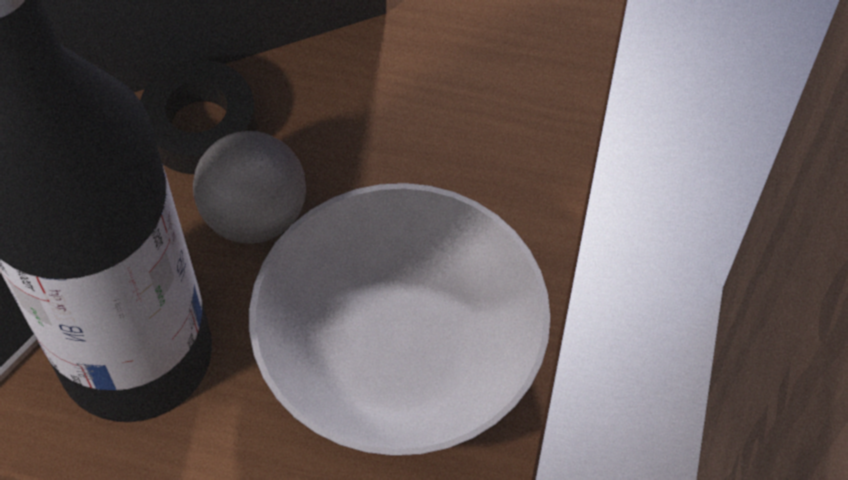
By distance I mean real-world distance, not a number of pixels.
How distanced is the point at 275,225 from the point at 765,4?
3.959 feet

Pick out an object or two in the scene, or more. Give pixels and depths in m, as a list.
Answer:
- ball (249,187): 0.706 m

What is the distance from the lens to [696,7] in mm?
1786

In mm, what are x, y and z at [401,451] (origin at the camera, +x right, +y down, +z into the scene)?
(-10, 96, 668)

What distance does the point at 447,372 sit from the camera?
2.339 feet

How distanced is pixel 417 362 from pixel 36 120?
0.862 feet

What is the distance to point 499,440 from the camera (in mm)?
701

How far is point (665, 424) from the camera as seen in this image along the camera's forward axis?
5.018 ft

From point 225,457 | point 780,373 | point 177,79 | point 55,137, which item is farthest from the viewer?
point 780,373

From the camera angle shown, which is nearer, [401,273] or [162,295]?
[162,295]

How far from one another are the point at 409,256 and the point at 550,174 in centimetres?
9.0

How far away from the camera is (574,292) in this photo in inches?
63.07

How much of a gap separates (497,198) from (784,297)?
457 mm

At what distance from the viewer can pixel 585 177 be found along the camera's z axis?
2.527 ft

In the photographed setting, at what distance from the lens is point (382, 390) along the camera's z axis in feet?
2.324

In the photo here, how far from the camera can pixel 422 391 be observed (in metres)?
0.708

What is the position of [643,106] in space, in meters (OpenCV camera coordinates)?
(0.255, -0.155, 1.717)

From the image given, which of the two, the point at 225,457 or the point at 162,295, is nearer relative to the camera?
the point at 162,295
